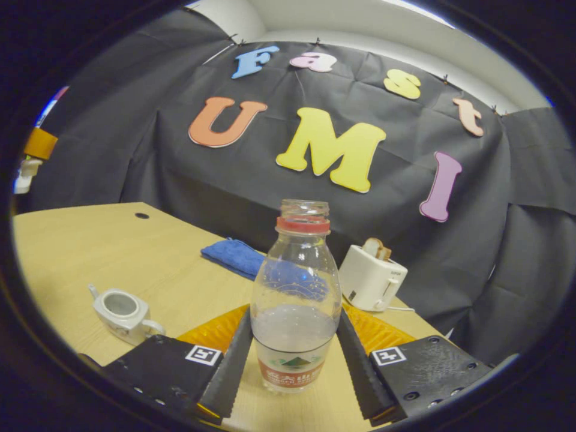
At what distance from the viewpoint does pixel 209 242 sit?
61.8 cm

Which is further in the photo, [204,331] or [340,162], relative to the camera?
[340,162]

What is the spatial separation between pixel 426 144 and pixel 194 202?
100.2 cm

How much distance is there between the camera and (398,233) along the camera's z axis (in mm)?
610

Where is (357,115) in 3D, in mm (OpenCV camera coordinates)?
(278, -468, 650)

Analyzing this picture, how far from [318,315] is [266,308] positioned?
0.03m

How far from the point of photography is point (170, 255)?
406 mm

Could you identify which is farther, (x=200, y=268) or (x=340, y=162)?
(x=340, y=162)

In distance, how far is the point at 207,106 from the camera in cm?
76.3

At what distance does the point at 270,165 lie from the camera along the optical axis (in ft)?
2.27

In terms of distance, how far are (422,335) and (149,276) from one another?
65.1 centimetres

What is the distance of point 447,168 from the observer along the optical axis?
51.9 cm

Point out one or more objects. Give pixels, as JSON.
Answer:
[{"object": "uncapped clear water bottle", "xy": [295, 300]}, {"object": "white teapot", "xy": [119, 309]}]

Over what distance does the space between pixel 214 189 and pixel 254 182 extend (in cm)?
16.9

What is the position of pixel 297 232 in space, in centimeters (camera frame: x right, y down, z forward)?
(0.5, 1.0, 10.5)

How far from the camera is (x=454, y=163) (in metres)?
0.51

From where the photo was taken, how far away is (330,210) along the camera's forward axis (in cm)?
65.3

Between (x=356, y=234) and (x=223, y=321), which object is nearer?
(x=223, y=321)
